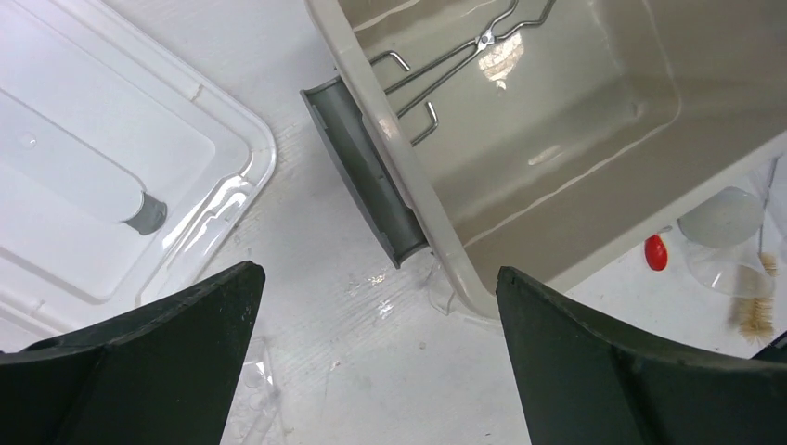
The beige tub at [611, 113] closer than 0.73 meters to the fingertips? yes
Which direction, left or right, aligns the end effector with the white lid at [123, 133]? left
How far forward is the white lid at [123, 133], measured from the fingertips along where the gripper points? 15.5 centimeters
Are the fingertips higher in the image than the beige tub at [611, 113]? no
